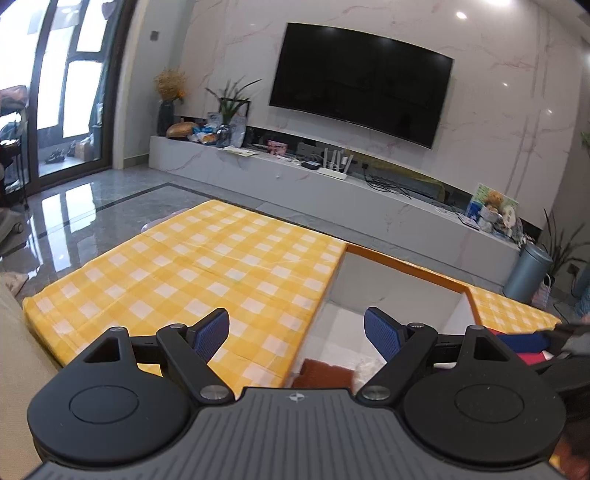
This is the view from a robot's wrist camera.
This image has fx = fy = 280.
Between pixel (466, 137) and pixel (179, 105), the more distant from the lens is pixel (179, 105).
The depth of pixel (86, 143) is 1.98 m.
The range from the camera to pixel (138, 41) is 1.63 m.
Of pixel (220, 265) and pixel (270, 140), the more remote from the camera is pixel (270, 140).
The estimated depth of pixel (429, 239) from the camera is 1.69 m.
